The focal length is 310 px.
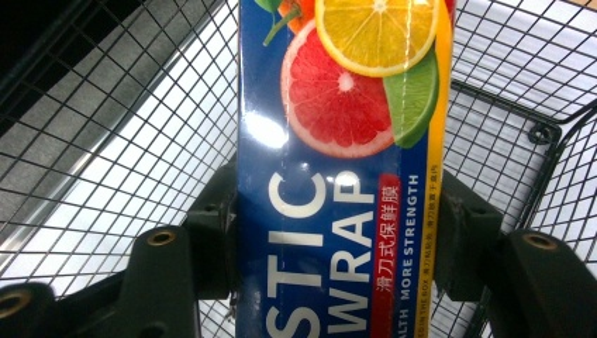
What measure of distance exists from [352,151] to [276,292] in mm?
36

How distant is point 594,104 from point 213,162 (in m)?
0.277

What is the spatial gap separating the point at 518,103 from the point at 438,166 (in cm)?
21.6

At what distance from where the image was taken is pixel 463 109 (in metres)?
0.236

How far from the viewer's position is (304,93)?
68mm

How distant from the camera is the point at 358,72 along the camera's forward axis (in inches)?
2.62

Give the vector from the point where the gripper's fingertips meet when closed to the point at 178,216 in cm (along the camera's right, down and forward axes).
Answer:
(-9.9, 2.9, 11.7)

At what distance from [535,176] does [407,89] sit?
0.208 meters

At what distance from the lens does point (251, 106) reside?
2.72 inches

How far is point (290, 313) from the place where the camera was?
68 millimetres

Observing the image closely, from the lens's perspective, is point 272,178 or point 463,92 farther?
point 463,92

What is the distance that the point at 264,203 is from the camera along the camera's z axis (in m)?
0.069

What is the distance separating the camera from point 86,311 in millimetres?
60

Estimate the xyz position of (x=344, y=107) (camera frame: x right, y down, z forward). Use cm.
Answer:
(1.0, -1.3, 6.7)

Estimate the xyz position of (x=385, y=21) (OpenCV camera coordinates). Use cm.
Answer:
(1.9, -3.2, 6.7)

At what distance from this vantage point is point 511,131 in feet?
0.740

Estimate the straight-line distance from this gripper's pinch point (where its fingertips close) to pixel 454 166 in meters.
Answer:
0.155

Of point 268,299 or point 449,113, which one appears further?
point 449,113

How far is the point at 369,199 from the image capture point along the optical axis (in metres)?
0.066

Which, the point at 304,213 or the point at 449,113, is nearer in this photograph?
the point at 304,213

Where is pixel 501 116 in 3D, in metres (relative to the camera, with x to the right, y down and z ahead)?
(0.154, -0.040, 0.230)

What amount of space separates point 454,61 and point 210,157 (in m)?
0.208

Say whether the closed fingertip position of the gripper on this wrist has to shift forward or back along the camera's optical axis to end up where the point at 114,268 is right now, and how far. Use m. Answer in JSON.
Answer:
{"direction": "forward", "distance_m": 0.082}

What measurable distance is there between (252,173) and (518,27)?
28.7 cm

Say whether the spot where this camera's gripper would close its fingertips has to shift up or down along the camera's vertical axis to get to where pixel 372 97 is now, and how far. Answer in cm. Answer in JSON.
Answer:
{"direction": "up", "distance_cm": 2.2}
